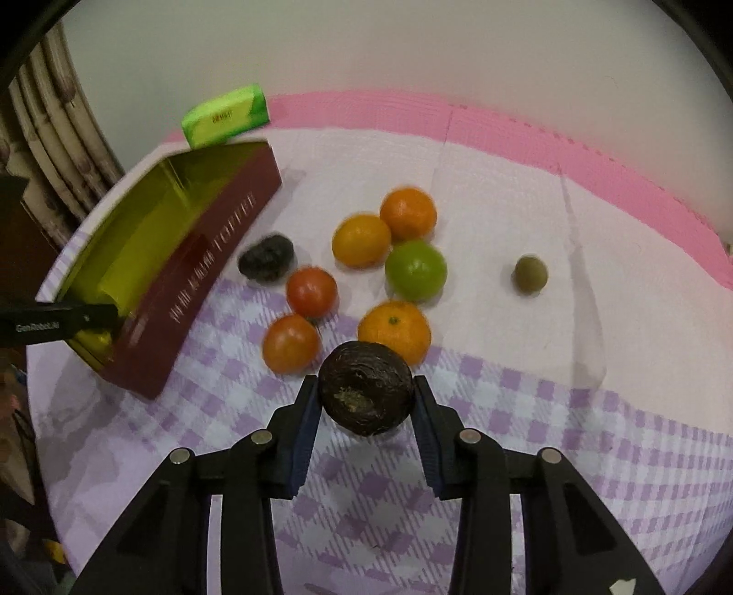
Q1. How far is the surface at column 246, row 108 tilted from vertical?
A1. 1 deg.

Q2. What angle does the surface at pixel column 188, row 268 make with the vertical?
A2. 1 deg.

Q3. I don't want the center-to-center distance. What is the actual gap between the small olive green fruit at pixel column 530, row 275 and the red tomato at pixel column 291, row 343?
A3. 0.128 m.

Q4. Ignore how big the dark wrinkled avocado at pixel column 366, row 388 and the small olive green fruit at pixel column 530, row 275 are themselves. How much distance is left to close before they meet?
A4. 0.106 m.

